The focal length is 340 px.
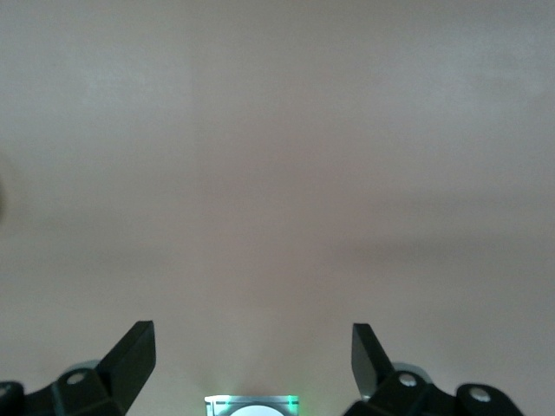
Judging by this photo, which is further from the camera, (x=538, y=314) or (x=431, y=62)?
(x=538, y=314)

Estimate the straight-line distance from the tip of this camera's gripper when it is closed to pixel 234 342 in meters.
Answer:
0.546

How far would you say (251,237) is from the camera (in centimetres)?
60.9

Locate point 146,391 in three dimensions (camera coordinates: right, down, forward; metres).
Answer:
(-0.278, 0.380, 0.693)

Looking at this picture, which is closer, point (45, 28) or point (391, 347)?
point (45, 28)

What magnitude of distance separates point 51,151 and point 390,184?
58.9 cm

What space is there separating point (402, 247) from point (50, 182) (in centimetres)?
64.0

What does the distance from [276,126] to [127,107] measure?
0.818 ft

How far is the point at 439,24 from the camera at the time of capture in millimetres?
523

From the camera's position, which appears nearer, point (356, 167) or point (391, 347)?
point (356, 167)

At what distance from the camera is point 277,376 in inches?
26.90

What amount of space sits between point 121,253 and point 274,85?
1.338 ft

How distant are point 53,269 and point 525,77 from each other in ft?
2.929

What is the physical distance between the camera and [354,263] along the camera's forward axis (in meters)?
0.621

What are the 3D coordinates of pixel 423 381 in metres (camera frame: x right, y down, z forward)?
(0.045, 0.054, 0.105)

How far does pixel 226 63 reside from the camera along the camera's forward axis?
53.7 cm

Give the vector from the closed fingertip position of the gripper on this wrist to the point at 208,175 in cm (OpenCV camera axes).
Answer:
(-11.2, -11.8, 41.8)

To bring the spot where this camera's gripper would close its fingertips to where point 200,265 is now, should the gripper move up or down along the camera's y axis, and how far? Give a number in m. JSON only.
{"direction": "down", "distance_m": 0.045}

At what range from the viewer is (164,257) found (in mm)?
620

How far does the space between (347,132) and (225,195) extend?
0.235m

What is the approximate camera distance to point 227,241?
0.611 metres

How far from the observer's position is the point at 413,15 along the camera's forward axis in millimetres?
520

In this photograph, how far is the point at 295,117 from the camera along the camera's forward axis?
55.8cm

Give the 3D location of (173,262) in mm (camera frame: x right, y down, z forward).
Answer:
(-198, 98, 622)

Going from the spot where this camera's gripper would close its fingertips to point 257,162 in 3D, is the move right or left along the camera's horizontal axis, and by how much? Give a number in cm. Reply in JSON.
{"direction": "left", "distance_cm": 2.8}
